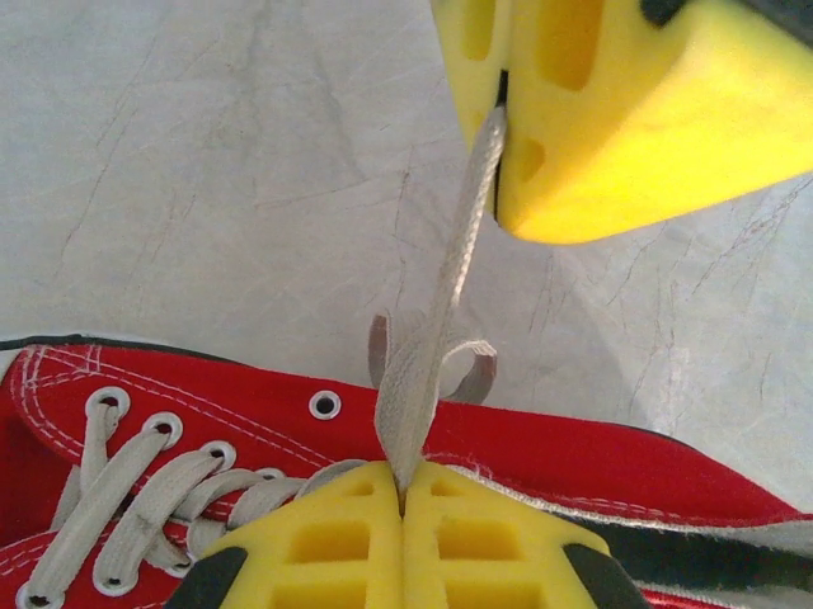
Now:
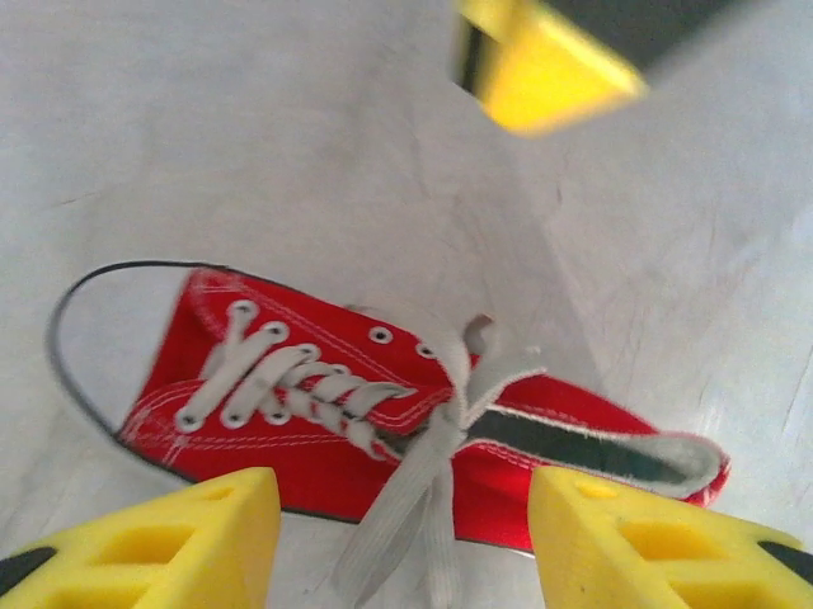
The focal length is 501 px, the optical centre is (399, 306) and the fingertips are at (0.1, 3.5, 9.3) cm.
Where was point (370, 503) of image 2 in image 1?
out of view
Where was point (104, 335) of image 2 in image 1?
out of view
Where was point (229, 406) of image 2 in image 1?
[100, 566]
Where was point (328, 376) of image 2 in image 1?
[250, 487]
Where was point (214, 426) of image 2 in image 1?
[82, 601]
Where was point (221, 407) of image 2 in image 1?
[89, 570]
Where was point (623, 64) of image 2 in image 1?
out of view
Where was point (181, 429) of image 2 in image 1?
out of view
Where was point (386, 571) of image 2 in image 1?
out of view
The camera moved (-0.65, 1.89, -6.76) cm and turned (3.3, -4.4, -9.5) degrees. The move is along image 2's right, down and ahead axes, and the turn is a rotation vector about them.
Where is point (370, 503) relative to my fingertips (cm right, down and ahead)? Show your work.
In image 1: out of view, so can't triangulate
Depth ≈ 18.1 cm
Right of the camera = (x - centre x) · depth / focal length = (370 - 399) · 18.1 / 501 = -1.0 cm
Down from the camera = (y - centre y) · depth / focal length = (503 - 306) · 18.1 / 501 = 7.1 cm
Offset = (right, down, depth) - fingertips = (-1.0, 7.1, 18.1) - (0.1, 3.5, 9.3) = (-1.1, 3.6, 8.8) cm
Between the fingers? no
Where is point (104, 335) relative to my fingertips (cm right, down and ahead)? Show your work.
In image 1: out of view, so can't triangulate
Depth ≈ 18.5 cm
Right of the camera = (x - centre x) · depth / focal length = (104 - 399) · 18.5 / 501 = -10.9 cm
Down from the camera = (y - centre y) · depth / focal length = (335 - 306) · 18.5 / 501 = 1.1 cm
Offset = (right, down, depth) - fingertips = (-10.9, 1.1, 18.5) - (0.1, 3.5, 9.3) = (-11.0, -2.4, 9.2) cm
Between the fingers? no
